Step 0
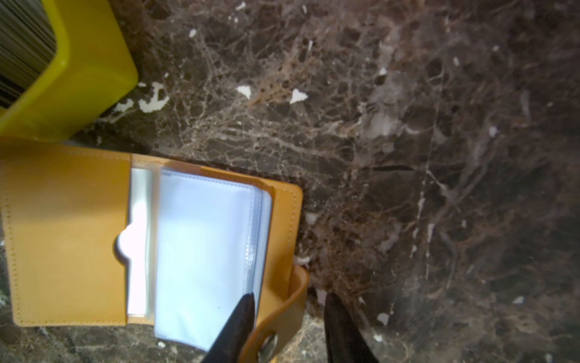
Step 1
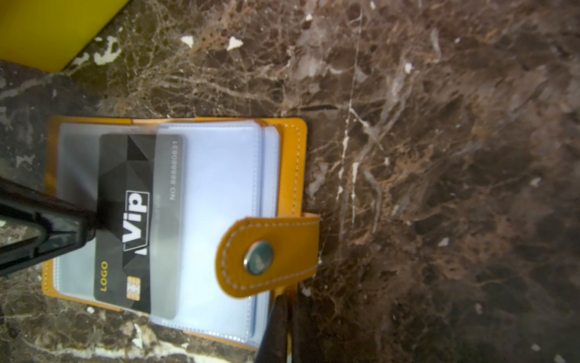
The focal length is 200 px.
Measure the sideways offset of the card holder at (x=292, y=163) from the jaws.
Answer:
0.3 centimeters right
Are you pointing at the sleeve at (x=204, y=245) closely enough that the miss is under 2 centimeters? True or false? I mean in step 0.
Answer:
false
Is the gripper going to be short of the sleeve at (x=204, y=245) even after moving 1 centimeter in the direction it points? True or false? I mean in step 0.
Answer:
true
